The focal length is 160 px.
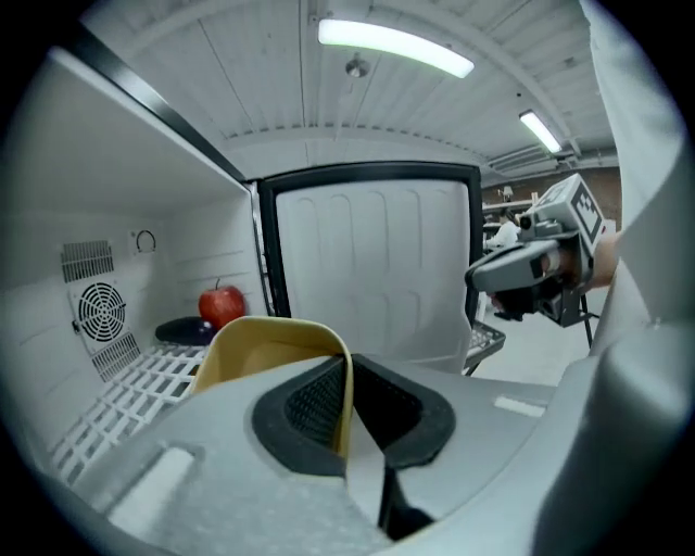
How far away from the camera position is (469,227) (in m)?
0.248

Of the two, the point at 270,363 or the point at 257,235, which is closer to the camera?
the point at 270,363

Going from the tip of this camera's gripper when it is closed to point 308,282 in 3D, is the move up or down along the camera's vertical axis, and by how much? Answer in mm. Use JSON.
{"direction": "up", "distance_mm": 41}

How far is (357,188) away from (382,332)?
0.275 metres

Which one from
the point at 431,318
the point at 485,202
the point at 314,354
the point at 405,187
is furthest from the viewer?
the point at 485,202

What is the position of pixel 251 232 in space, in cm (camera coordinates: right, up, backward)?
(-17.8, 8.0, -27.3)

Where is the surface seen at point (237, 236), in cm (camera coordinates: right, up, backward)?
(-20.6, 7.5, -26.8)

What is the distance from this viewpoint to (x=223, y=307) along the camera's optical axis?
0.220 meters

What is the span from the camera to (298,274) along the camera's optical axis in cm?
29.5

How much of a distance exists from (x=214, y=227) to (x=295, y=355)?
0.292 meters

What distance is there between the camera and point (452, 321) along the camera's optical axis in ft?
0.941

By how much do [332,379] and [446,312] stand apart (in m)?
0.288

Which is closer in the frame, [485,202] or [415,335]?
[415,335]

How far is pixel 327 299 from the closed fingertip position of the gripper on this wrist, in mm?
202

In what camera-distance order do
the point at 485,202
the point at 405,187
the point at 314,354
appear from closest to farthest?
the point at 314,354, the point at 405,187, the point at 485,202

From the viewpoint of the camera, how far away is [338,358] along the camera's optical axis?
9.9 cm

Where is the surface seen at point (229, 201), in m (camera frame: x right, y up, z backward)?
(-0.217, 0.138, -0.249)

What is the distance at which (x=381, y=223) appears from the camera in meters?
0.272

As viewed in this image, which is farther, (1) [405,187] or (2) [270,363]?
(1) [405,187]

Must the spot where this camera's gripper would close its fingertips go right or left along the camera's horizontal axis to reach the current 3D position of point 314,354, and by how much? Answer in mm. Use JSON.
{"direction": "left", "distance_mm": 35}

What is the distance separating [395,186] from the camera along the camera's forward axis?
0.255 metres

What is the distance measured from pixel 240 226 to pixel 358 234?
219 millimetres

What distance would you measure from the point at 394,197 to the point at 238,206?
0.926 ft

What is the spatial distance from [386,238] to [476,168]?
8.79 inches

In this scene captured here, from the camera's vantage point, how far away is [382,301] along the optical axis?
30.2 cm

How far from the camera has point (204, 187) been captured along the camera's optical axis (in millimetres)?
179

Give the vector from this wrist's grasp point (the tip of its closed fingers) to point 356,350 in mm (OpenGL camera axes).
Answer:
(11, -102, -215)
